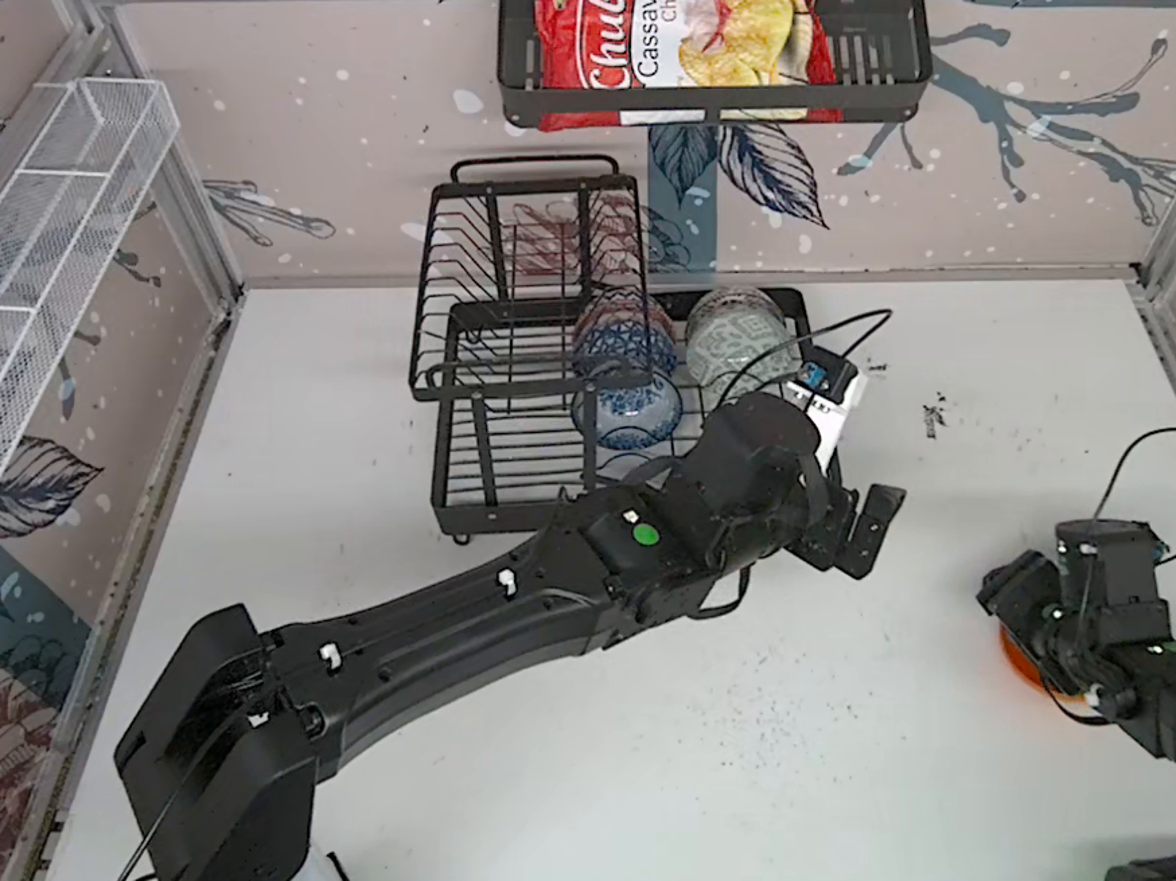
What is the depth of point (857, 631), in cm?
93.7
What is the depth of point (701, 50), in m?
0.913
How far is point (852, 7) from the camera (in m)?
0.973
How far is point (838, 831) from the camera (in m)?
0.834
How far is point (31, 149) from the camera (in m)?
0.853
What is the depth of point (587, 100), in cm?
92.9
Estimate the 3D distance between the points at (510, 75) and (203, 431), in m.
0.536
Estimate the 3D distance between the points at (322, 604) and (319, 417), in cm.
23.5
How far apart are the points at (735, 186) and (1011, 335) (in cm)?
39.3
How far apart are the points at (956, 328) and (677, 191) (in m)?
0.385
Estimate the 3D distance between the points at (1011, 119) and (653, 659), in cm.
73.7
